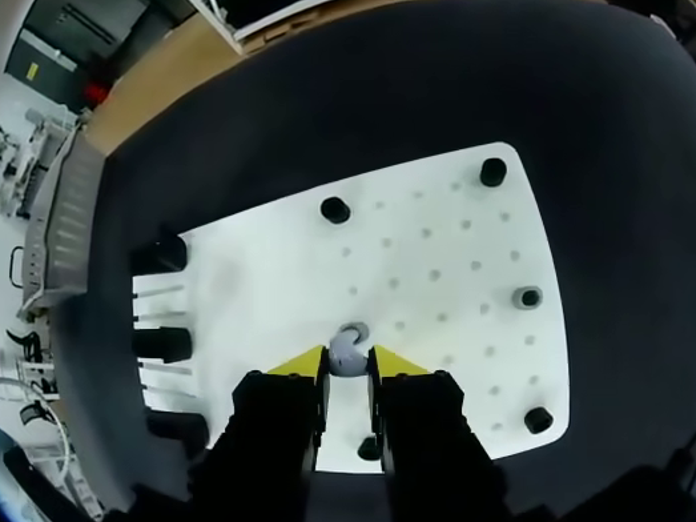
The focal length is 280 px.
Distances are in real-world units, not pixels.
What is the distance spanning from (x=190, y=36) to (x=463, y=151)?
10.291 feet

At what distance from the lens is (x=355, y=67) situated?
16.8cm

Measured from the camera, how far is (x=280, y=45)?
0.660 feet

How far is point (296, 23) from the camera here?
4.057 feet

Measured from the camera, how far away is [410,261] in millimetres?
132

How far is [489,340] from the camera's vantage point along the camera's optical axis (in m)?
0.114

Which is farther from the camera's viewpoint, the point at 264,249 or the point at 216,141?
the point at 216,141

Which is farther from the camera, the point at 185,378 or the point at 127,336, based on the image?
the point at 127,336

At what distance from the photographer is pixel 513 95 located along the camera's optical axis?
130mm

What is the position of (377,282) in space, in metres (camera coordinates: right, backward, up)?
(0.014, -0.135, -0.011)

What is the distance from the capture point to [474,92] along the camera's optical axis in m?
0.138

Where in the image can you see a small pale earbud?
(349, 341)

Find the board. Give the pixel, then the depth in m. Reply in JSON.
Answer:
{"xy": [441, 272], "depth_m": 0.126}

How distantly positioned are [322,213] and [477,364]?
10.5cm

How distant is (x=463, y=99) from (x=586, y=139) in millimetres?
83

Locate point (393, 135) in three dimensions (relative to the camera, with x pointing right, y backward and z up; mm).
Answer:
(26, -150, 73)

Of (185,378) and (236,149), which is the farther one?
(236,149)

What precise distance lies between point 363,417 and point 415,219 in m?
0.103

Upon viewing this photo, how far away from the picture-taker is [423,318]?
12.6cm
